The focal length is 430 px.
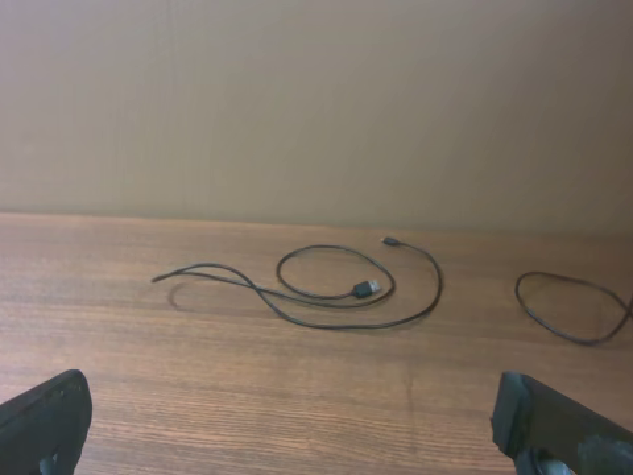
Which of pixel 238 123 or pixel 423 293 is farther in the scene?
pixel 238 123

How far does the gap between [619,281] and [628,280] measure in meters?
0.014

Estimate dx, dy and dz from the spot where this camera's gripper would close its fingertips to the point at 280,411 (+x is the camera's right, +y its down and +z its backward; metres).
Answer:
(-0.023, 0.096, -0.226)

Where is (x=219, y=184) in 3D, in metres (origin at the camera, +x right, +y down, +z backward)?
(-0.143, -0.079, -0.626)

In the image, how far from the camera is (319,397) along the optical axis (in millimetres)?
335

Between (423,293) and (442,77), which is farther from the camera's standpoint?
(442,77)

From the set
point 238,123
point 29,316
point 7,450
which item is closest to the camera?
point 7,450

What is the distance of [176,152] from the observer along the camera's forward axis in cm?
60.7

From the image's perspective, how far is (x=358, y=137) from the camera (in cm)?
58.8

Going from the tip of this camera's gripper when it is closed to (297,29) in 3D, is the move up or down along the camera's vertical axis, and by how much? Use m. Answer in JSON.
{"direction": "up", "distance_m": 0.294}

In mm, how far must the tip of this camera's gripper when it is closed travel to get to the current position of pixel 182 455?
235

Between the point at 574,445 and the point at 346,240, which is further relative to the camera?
the point at 346,240

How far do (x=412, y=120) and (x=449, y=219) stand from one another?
158 millimetres

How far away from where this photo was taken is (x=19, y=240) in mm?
562

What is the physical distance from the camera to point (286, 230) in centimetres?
61.7

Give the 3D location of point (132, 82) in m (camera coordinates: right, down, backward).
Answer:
(-0.250, -0.210, -0.567)

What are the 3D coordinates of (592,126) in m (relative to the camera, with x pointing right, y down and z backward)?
(0.361, -0.146, -0.569)

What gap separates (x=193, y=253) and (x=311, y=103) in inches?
9.94

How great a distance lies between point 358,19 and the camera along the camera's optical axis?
524mm

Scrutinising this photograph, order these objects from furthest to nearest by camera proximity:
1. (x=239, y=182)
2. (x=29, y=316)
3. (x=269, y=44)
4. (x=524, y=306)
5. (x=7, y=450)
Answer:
(x=239, y=182) → (x=269, y=44) → (x=524, y=306) → (x=29, y=316) → (x=7, y=450)

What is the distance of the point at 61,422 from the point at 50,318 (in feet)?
1.301

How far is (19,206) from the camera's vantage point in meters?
0.656

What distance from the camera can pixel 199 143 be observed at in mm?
600

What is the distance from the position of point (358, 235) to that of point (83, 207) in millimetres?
427

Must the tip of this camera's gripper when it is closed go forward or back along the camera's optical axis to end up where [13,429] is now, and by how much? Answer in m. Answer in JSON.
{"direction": "back", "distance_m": 0.028}

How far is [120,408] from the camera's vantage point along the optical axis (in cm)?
31.6

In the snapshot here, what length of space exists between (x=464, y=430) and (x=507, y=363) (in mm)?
95
